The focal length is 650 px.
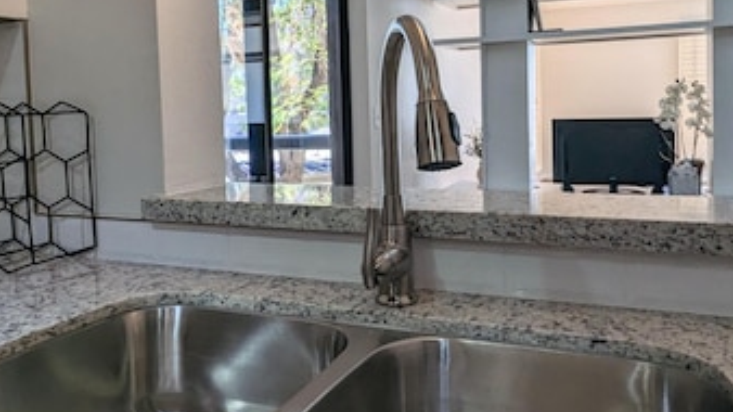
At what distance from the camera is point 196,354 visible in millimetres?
1036

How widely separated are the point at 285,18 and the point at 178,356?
223 centimetres

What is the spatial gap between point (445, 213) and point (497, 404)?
0.28 meters

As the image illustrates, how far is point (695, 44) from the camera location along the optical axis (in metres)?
7.25

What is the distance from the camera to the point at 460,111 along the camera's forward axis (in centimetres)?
545

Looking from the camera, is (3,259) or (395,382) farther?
(3,259)

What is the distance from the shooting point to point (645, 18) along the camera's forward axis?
7.41m

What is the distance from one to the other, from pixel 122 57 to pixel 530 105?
328cm

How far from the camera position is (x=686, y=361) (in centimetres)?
79

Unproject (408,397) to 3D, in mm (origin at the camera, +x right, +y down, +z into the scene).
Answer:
(54, 249, 890)

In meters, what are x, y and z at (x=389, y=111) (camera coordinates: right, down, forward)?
(0.03, -0.13, 0.91)

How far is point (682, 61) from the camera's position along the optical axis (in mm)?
7301

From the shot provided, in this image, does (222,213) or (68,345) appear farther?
(222,213)

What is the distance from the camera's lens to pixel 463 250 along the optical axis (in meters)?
1.03

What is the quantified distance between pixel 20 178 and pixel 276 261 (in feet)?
1.99

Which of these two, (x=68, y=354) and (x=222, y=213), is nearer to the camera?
(x=68, y=354)

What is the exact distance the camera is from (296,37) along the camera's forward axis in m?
3.10

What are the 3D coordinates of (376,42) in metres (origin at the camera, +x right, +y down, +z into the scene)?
(0.05, -0.95, 3.66)

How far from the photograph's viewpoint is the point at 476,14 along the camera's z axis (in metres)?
5.77

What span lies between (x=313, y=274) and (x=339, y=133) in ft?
8.10

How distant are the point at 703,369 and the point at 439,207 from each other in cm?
43
